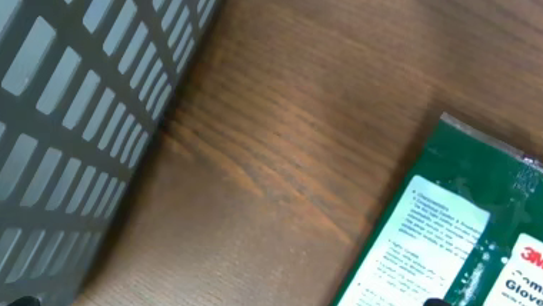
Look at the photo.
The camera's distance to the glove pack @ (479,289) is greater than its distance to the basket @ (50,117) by 10.9 centimetres.
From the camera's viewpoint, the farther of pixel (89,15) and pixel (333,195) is pixel (333,195).
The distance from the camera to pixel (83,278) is 32.8 centimetres.
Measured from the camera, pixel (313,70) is 36.8 centimetres away.
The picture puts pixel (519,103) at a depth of 35.7 centimetres.
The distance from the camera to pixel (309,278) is 33.2 centimetres.
